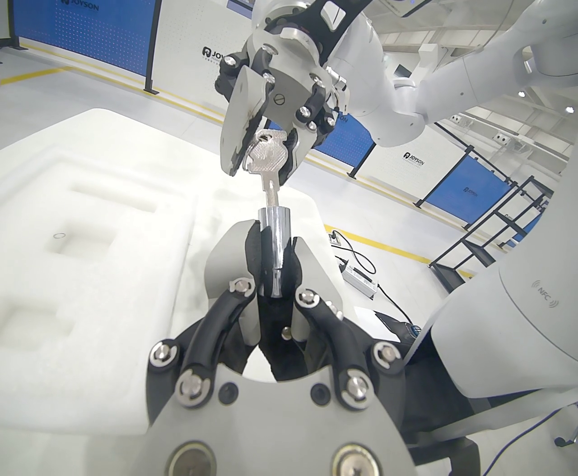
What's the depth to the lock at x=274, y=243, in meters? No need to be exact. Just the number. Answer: 0.12
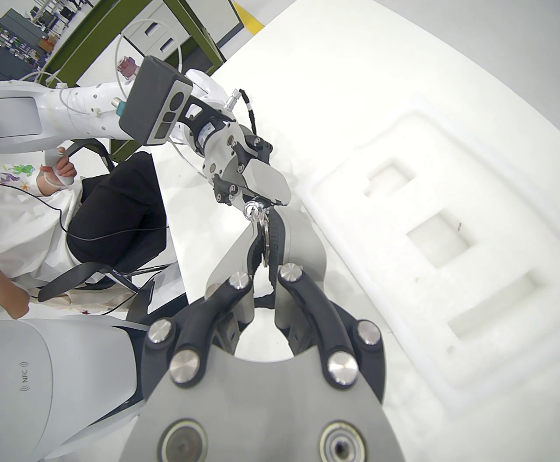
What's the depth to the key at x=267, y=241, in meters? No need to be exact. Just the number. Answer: 0.12
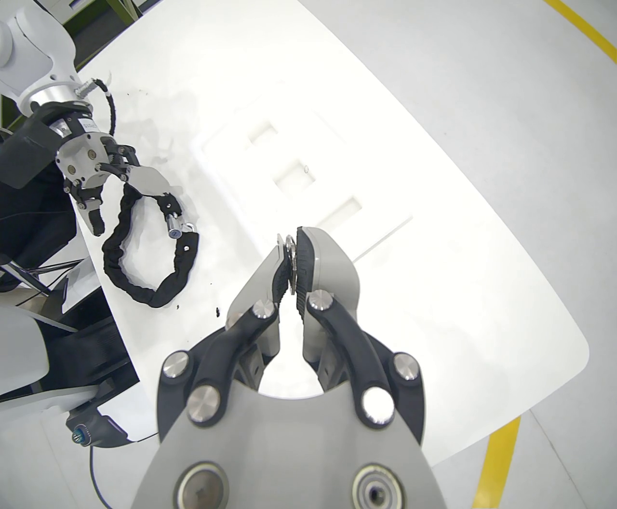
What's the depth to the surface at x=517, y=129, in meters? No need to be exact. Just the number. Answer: 0.86
